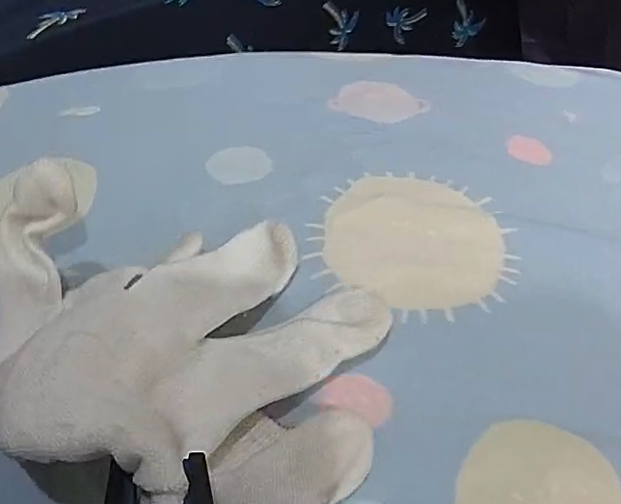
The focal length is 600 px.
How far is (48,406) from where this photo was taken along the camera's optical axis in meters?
0.11

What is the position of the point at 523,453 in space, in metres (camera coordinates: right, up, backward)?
(0.057, -0.049, -0.142)

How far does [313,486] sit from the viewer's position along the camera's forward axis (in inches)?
5.10

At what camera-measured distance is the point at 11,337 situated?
14.0 centimetres

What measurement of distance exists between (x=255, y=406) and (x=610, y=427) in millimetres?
100

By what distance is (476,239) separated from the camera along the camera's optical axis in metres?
0.20

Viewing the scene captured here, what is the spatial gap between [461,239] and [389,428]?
74 mm

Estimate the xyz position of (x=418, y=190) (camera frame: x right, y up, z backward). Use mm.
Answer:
(39, 22, -212)

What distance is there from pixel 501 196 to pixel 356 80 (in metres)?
0.09

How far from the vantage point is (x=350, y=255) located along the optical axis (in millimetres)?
188

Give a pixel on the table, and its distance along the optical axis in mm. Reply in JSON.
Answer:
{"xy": [591, 261], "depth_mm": 191}

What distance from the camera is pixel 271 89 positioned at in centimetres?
26.0

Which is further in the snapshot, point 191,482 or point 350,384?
point 350,384

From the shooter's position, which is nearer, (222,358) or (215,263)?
(222,358)

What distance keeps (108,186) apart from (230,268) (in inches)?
3.05

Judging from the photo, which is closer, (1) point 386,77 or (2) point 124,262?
(2) point 124,262

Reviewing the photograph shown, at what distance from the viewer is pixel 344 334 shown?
16.0 centimetres

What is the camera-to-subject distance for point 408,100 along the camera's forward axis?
255 mm
